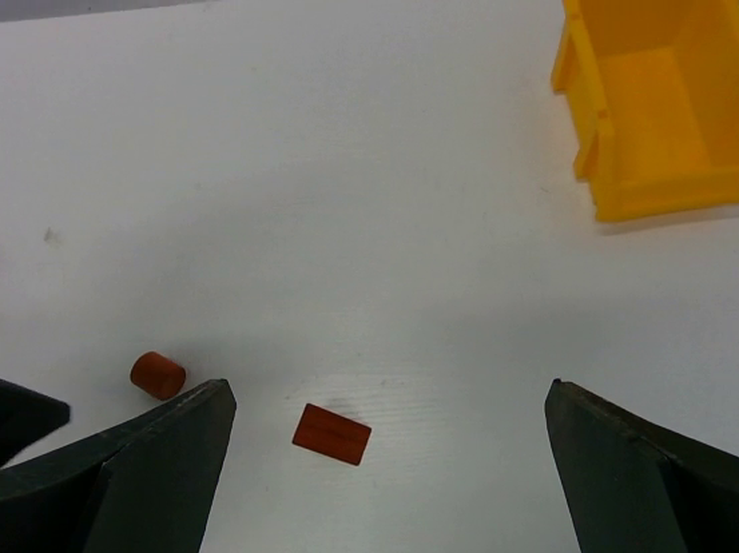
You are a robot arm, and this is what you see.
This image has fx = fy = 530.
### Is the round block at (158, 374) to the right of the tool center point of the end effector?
no

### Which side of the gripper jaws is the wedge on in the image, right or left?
left

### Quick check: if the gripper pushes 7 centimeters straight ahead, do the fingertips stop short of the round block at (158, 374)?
yes

